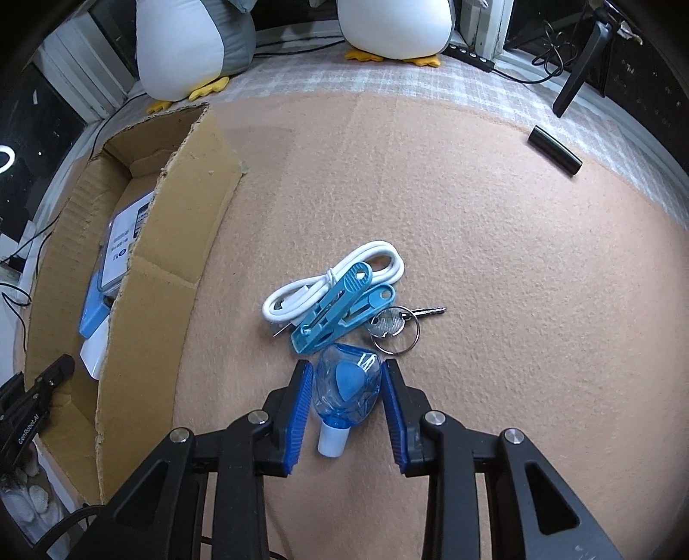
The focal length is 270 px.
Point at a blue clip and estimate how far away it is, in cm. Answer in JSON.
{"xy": [350, 302], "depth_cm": 11.6}
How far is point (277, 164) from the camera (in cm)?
17.1
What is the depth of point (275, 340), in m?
0.140
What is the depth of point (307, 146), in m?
0.173
